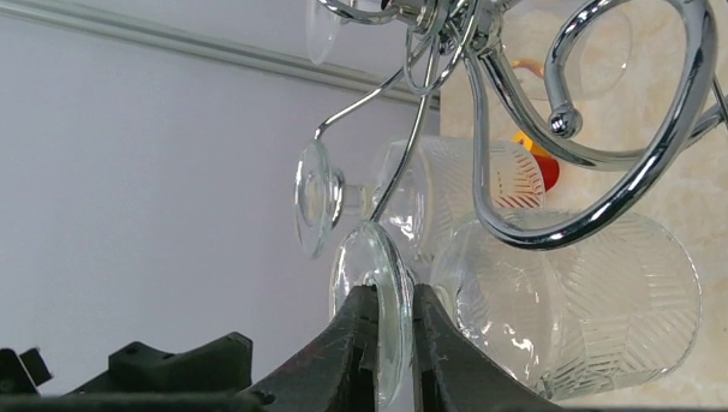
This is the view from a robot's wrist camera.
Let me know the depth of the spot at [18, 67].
31.5 in.

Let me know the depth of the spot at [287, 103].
36.6 in.

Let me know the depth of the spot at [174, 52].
34.8 in.

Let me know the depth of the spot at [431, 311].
4.6 in.

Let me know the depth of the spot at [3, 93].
30.9 in.

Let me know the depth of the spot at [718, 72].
16.4 in.

